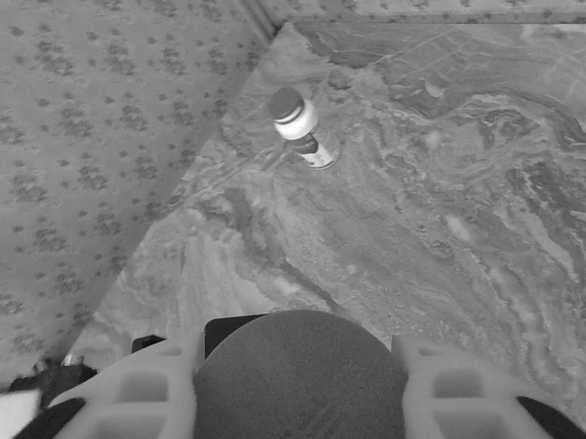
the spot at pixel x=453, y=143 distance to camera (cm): 38
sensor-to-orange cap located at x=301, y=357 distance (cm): 7
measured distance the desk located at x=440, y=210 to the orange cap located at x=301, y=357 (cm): 33
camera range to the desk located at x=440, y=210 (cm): 36
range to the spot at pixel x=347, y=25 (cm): 55
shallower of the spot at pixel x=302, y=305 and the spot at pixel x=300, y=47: spot at pixel x=302, y=305
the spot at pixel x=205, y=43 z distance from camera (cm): 62
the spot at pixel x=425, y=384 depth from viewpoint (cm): 7
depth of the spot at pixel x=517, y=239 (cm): 32
